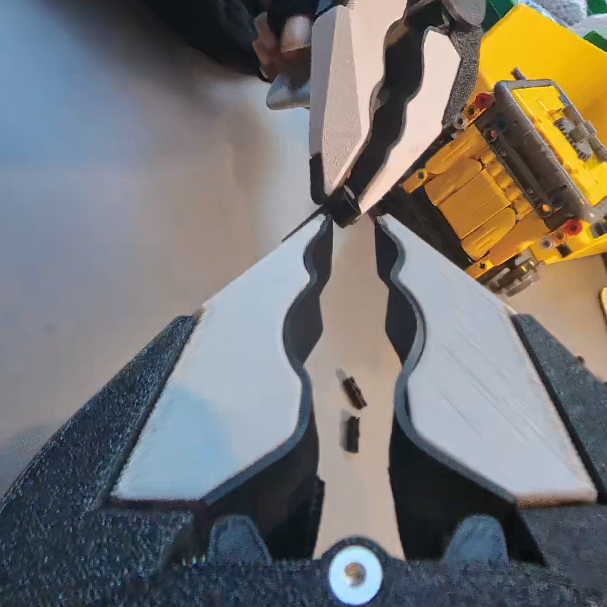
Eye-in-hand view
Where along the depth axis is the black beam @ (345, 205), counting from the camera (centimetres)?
15.3 centimetres
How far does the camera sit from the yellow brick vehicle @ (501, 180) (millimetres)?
237 millimetres
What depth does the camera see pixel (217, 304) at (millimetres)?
101 millimetres
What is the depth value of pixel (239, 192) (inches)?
10.0 inches
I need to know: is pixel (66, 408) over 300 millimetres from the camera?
nope
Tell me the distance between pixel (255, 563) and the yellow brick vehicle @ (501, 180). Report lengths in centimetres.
23.2 centimetres
